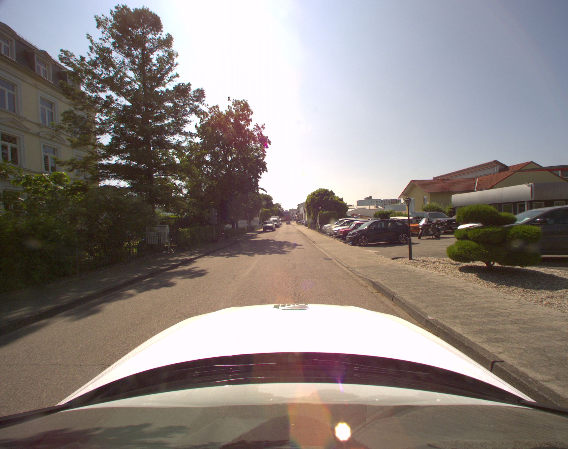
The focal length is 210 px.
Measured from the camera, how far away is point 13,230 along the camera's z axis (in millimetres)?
5131

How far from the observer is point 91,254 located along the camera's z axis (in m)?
8.47

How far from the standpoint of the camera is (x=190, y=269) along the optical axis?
25.7ft

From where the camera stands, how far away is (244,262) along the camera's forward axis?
8.84 m

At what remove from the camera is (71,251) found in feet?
21.9

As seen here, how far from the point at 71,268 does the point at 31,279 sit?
963 mm

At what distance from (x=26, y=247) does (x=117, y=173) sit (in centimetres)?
821

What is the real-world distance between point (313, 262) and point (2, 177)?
991 centimetres

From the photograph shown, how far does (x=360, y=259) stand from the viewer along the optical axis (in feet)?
27.7

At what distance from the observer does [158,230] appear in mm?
13200

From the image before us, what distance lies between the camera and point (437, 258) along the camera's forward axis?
24.2ft

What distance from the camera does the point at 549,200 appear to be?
16.3 m

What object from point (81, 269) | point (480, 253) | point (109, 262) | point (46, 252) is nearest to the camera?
point (480, 253)

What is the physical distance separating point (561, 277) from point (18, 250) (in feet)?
40.4

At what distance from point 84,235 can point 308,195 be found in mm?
28770

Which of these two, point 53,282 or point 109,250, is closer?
point 53,282

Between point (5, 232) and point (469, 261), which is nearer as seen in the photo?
point (5, 232)

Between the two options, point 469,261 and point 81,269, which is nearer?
point 469,261

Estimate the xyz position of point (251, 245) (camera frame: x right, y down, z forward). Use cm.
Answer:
(-271, 162, 1580)

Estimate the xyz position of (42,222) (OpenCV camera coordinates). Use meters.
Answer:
(-6.69, -0.01, 5.80)

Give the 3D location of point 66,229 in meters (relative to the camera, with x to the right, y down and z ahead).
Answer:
(-6.89, 0.19, 6.61)

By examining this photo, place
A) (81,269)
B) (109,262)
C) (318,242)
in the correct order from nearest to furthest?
(81,269) → (109,262) → (318,242)

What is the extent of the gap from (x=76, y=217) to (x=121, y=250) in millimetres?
1897
